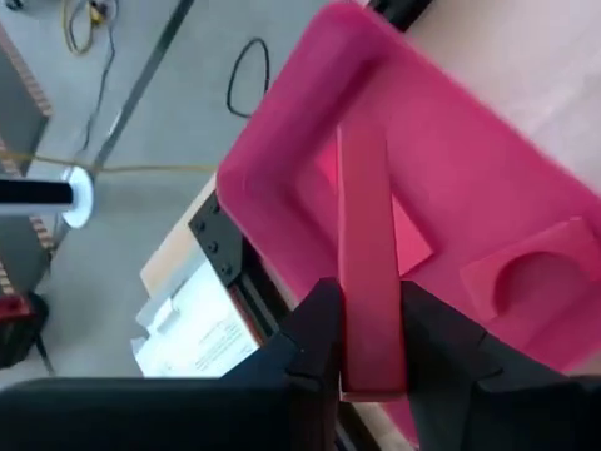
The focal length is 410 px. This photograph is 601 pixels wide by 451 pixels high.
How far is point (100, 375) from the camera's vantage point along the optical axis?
203.9 cm

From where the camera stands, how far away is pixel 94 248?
202.0cm

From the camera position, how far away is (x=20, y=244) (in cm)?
249.3

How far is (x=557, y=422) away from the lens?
37mm

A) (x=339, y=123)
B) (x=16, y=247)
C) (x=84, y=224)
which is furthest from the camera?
(x=16, y=247)

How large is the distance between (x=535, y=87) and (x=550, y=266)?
0.091 meters

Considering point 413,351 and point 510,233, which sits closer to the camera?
point 413,351

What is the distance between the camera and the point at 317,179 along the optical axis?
267 millimetres

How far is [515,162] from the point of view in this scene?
0.202 meters

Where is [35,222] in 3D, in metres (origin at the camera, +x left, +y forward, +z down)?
(1.471, 2.372, -0.017)

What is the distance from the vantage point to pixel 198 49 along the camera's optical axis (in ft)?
5.090

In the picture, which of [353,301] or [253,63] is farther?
[253,63]

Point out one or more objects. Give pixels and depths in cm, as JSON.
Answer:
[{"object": "red block", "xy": [364, 226], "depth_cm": 10.2}, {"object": "tray", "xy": [303, 87], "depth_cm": 22.3}]

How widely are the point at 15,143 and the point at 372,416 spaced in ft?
9.348

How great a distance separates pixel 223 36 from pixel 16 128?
5.463 ft

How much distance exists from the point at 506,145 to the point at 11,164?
114.18 inches

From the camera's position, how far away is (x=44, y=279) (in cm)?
234.5

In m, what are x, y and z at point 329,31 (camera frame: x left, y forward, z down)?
(-0.015, 0.199, -0.095)
